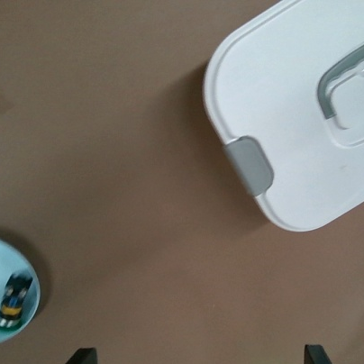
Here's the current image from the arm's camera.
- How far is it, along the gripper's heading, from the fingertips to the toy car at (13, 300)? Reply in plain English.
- Only counting the approach direction, the toy car at (13, 300) is forward of the fingertip plane by 12.4 inches.
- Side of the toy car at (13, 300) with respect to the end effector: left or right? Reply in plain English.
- From the hand's current position, the toy car at (13, 300) is to the left.
